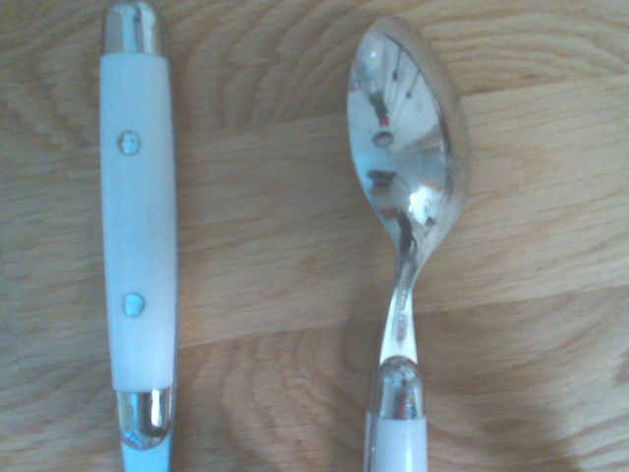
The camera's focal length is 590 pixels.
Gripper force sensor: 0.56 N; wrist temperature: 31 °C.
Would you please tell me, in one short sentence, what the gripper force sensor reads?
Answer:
The gripper force sensor reads 0.56 N.
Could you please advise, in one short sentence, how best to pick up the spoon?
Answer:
Grip it gently but firmly by its handle, as the smooth bowl could slip.
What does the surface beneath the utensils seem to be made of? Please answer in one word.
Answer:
Wood
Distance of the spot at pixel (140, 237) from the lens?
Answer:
It's roughly 5.1 inches from the lens.
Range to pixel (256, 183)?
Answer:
The depth is 5.7 inches.
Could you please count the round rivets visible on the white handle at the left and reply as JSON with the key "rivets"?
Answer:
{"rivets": 2}
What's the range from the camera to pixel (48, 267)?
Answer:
About 5.7 inches.
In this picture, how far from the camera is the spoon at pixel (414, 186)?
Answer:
Looks like 5.1 inches.
